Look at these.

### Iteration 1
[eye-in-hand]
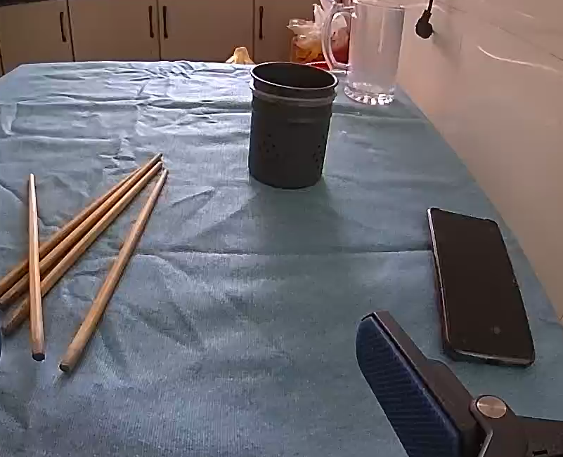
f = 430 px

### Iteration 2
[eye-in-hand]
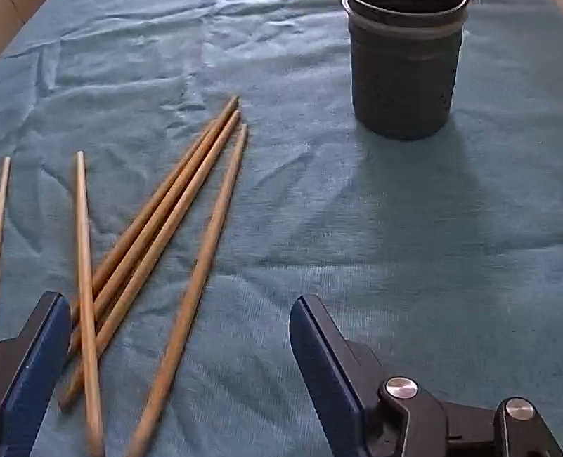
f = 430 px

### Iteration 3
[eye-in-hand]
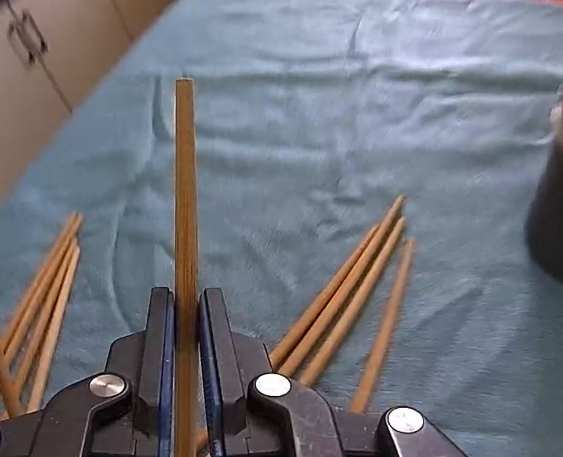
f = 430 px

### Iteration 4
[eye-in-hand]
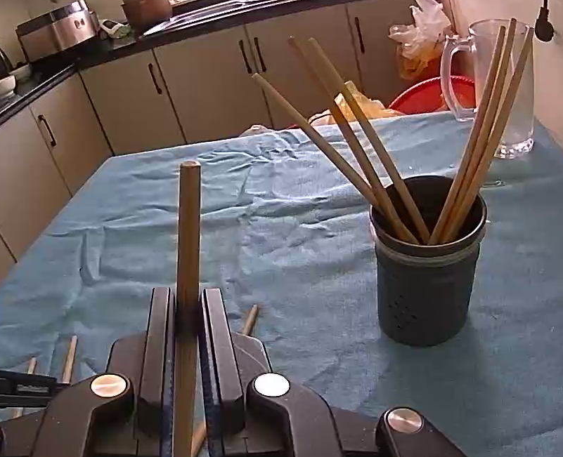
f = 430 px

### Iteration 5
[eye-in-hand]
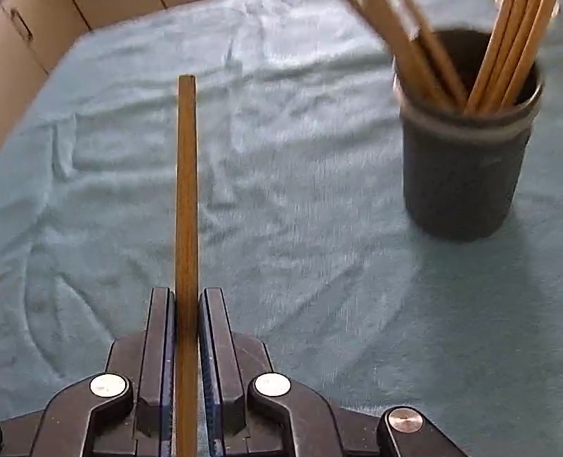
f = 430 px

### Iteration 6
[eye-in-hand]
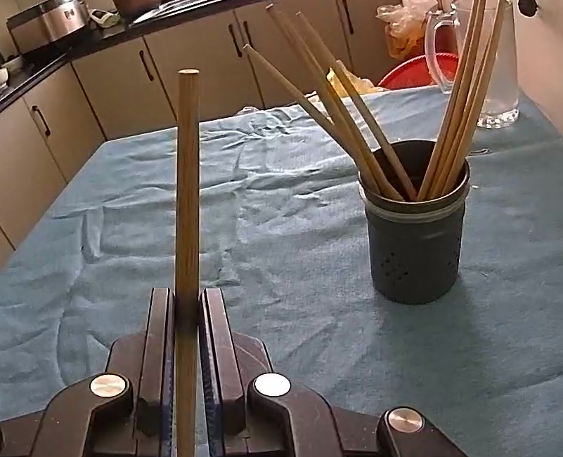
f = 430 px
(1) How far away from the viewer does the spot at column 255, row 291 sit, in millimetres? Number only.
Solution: 374
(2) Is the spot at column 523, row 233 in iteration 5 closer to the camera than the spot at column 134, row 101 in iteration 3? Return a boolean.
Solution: true
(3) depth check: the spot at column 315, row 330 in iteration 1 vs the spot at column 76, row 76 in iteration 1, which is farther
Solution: spot at column 76, row 76 in iteration 1
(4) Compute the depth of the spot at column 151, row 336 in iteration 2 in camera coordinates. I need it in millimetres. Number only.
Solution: 229
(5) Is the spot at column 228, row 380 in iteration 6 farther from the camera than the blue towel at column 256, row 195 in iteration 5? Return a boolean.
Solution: false
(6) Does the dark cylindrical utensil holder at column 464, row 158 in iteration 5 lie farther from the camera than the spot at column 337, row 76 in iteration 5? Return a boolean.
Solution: false
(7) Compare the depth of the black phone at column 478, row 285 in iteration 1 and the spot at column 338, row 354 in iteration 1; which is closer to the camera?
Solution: spot at column 338, row 354 in iteration 1
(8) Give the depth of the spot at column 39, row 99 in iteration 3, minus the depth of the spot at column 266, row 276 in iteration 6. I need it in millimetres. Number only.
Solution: 628
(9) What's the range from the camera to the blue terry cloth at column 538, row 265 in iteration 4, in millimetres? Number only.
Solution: 340
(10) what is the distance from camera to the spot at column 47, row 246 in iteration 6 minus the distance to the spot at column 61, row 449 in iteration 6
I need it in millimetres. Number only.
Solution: 433
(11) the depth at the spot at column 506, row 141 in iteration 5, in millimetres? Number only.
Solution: 184
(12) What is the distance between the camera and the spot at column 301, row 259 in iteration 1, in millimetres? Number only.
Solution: 329
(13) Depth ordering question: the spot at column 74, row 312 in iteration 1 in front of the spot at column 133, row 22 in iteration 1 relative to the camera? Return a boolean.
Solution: true
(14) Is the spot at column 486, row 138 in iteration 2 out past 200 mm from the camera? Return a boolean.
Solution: true
